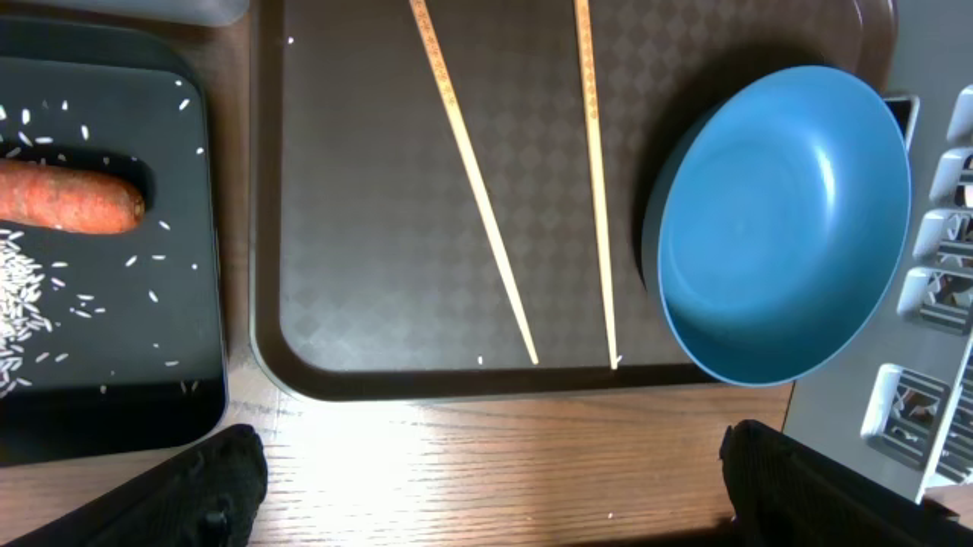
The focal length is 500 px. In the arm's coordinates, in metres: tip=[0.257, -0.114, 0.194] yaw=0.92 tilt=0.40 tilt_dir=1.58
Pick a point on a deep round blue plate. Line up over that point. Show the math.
Deep round blue plate: pixel (782, 236)
Spot straight below the gripper: (376, 261)
Error right in the picture: about 0.291 m
Error up in the picture: about 0.007 m
Picture right, in the arm's axes = (cos(yaw), sin(yaw)) = (cos(0.92), sin(0.92)) = (0.606, 0.796)
Picture up, in the arm's axes = (-sin(yaw), cos(yaw)) = (-0.796, 0.606)
Move = error right * picture right + error up * picture up = 0.291 * (0.606, 0.796) + 0.007 * (-0.796, 0.606) = (0.171, 0.236) m
Target = tip + move = (0.257, -0.114) + (0.171, 0.236) = (0.428, 0.122) m
Length of the move = sqrt(0.171^2 + 0.236^2) = 0.291 m
Already lined up (within 0.02 m)? 0.291 >= 0.02, so no
